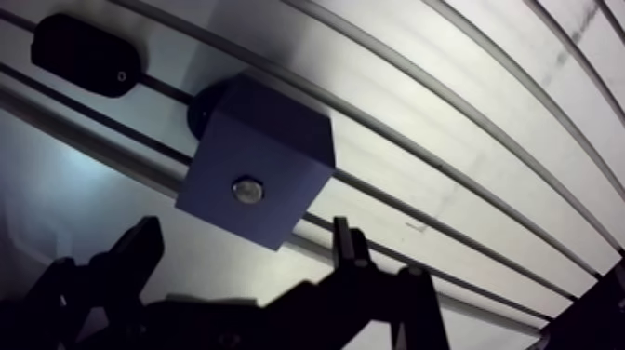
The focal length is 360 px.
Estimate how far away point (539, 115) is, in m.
0.246
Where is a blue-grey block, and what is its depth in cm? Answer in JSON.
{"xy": [265, 142], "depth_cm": 19.1}
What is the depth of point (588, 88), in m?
0.228
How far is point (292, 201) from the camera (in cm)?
21.2
